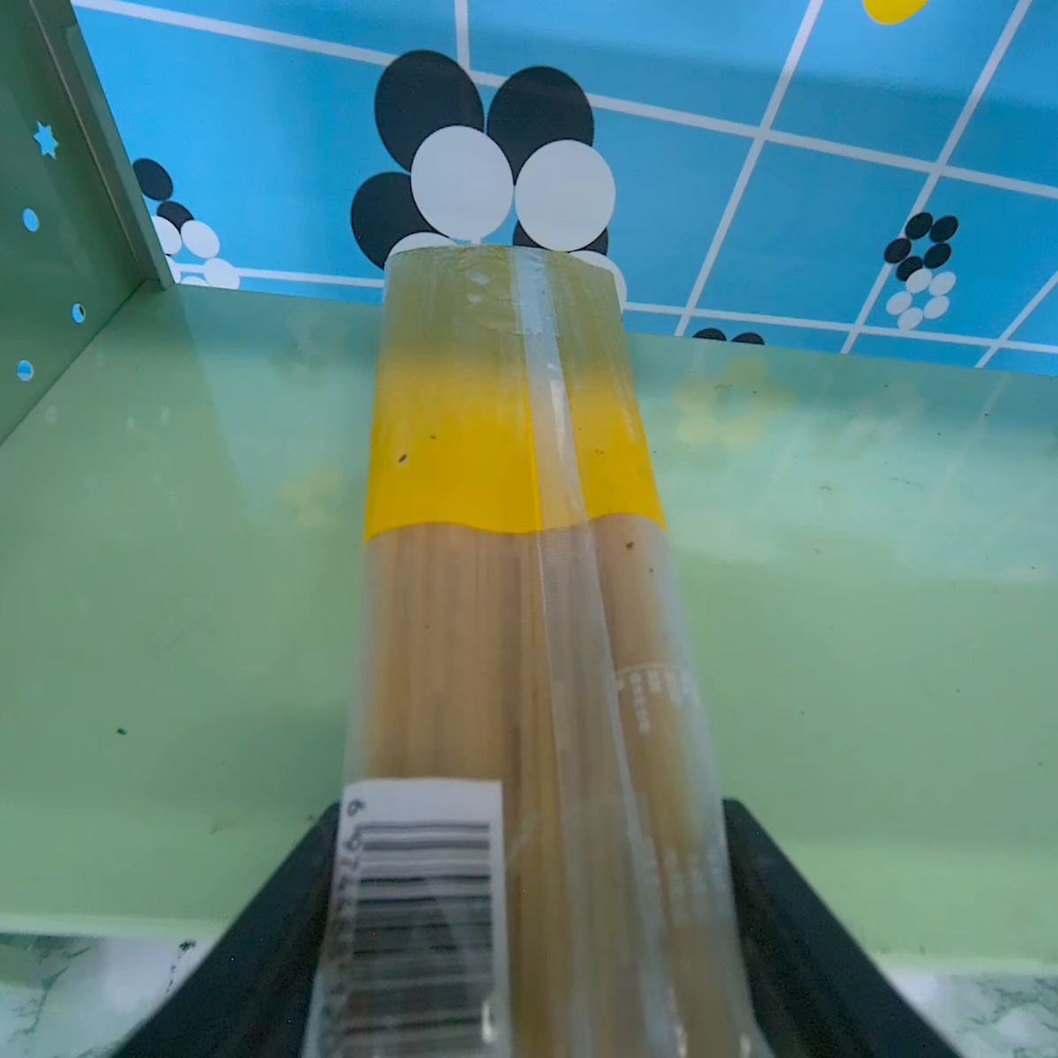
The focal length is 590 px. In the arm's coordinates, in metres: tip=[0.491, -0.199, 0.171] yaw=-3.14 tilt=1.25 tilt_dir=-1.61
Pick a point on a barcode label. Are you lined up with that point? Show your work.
Barcode label: pixel (409, 989)
Where the gripper would land if it went straight down: (526, 832)
Error right in the image ~ -0.016 m
Error up in the image ~ -0.019 m
Image right, in the arm's axes = (cos(yaw), sin(yaw)) = (cos(-3.14), sin(-3.14)) = (-1.000, -0.002)
Image up, in the arm's axes = (-sin(yaw), cos(yaw)) = (0.002, -1.000)
Move = error right * image right + error up * image up = -0.016 * (-1.000, -0.002) + (-0.019) * (0.002, -1.000) = (0.016, 0.019) m
Target = tip + move = (0.491, -0.199) + (0.016, 0.019) = (0.507, -0.180) m
Length of the move = sqrt(0.016**2 + 0.019**2) = 0.025 m
Lined up (within 0.02 m)? 0.025 >= 0.02, so no
